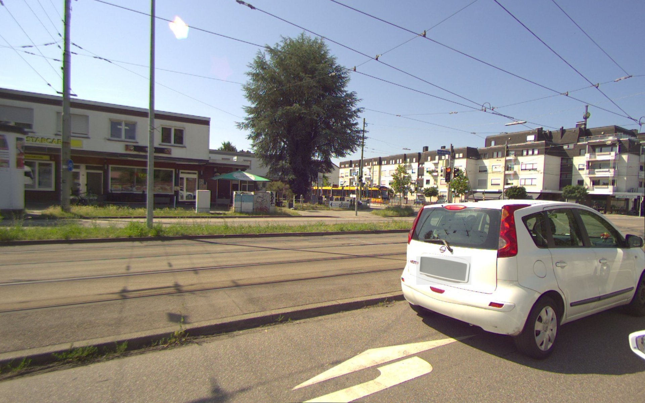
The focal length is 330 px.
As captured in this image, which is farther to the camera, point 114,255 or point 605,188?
point 605,188

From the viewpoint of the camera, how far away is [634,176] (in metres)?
59.3

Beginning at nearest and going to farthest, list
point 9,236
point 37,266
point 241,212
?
point 37,266, point 9,236, point 241,212

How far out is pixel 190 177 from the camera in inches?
1117

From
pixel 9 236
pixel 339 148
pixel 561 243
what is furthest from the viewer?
pixel 339 148

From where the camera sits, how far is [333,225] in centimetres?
1327

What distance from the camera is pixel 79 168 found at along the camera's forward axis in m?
24.8

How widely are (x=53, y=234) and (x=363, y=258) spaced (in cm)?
786

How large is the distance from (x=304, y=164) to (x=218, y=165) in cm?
1091

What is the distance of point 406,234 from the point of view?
428 cm

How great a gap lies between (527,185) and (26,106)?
72.0 meters

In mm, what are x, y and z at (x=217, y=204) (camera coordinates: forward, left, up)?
(26959, 8727, 4)

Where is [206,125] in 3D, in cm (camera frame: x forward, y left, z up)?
(2655, 953, 608)

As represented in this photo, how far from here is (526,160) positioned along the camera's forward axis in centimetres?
6382

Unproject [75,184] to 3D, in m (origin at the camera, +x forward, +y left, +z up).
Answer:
(26.45, 19.97, 1.50)

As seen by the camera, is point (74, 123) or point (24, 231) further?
point (74, 123)

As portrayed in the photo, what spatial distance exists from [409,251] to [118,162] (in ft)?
89.6

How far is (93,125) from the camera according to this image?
22.8 m

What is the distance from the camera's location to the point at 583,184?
59441 millimetres

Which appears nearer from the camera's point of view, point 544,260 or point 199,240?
point 544,260

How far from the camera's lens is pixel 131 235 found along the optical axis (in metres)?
9.17

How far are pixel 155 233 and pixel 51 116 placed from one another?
61.9 ft

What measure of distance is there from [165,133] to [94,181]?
6612mm
